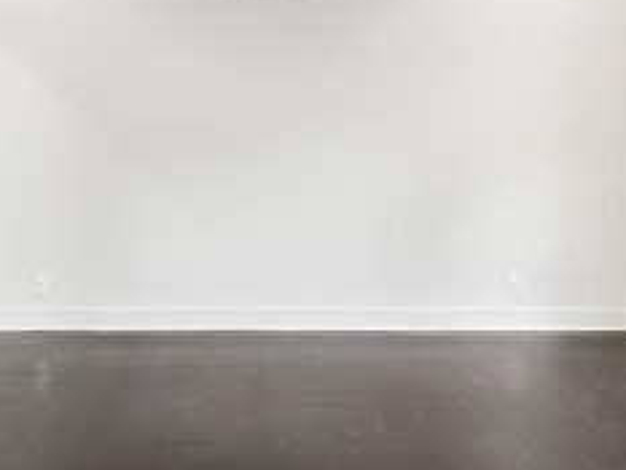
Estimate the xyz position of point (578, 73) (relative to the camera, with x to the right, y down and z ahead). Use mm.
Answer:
(1767, -1094, 4934)

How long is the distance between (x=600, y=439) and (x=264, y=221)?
2465 millimetres

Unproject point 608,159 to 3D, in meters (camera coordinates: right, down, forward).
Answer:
(1.96, -0.53, 5.00)

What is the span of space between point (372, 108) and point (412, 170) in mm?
492

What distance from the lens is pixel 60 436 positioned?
11.1 ft

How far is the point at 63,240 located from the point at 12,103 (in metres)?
0.97

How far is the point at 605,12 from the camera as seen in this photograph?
4879mm

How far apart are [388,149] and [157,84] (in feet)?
5.26

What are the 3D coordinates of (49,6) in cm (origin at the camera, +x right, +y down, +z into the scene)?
(-176, -153, 482)

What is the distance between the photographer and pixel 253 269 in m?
5.09

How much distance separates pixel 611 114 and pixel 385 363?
7.42ft

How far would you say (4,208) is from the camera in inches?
196

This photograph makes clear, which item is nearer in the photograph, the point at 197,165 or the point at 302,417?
the point at 302,417

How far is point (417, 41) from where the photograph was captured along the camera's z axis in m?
4.89

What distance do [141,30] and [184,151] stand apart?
86 centimetres

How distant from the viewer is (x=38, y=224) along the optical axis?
4995 mm

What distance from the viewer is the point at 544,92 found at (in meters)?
4.94

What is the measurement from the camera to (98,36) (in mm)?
4852

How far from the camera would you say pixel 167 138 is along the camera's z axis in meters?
4.96

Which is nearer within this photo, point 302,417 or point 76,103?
point 302,417
